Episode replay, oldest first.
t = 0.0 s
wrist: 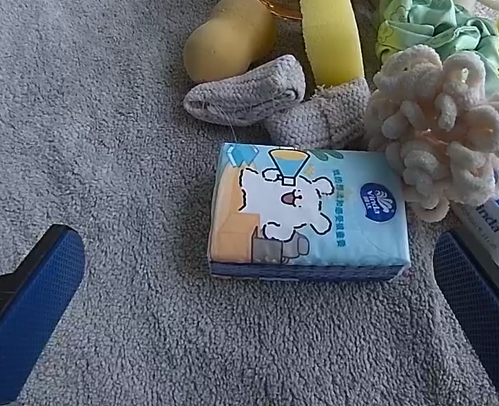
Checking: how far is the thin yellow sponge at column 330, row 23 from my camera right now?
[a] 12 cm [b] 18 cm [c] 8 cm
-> [b]
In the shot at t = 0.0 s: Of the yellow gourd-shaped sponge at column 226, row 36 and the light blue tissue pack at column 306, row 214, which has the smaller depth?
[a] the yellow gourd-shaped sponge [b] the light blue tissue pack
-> [b]
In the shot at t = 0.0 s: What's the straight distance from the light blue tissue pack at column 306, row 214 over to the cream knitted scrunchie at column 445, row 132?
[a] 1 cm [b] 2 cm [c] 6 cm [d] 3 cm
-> [c]
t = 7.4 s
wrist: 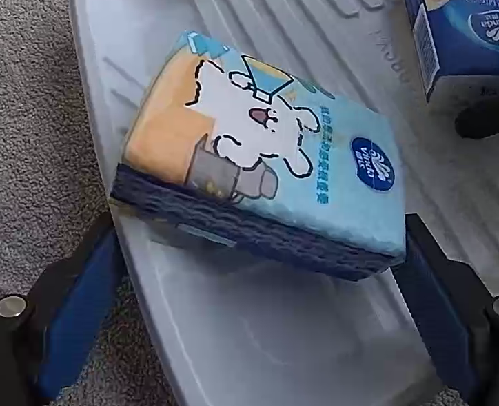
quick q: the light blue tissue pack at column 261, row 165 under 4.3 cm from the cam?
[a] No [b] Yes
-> [a]
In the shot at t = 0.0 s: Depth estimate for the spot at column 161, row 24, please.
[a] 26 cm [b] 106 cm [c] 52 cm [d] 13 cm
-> [a]
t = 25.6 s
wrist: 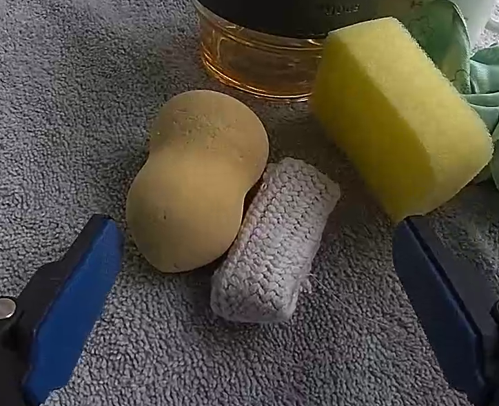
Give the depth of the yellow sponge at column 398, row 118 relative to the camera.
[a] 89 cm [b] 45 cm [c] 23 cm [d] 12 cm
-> [d]
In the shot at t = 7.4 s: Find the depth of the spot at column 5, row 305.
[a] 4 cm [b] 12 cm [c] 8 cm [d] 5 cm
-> [c]
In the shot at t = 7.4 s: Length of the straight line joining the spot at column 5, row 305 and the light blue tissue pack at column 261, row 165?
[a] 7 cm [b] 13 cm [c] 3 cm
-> [a]
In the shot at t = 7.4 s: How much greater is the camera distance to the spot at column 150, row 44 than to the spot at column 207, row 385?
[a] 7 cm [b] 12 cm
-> [a]
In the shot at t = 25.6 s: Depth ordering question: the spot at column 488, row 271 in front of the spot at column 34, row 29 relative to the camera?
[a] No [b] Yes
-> [b]
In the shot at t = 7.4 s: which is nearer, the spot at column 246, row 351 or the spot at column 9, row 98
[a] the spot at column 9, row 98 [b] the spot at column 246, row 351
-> [b]
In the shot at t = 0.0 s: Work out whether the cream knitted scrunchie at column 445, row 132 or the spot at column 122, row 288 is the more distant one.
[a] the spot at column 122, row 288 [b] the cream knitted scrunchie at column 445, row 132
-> [a]
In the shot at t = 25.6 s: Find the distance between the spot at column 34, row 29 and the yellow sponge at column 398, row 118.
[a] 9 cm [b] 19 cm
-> [b]
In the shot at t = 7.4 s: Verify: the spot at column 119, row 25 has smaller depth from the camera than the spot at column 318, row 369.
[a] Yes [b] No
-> [b]
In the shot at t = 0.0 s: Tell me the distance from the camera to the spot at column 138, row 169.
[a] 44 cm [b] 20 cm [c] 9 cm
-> [b]
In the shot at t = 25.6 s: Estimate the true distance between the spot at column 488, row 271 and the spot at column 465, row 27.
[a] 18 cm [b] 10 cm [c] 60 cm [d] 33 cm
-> [b]
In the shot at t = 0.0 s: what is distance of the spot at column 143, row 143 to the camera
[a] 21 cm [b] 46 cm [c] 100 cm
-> [a]
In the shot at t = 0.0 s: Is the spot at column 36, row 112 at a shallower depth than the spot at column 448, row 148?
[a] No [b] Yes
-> [a]
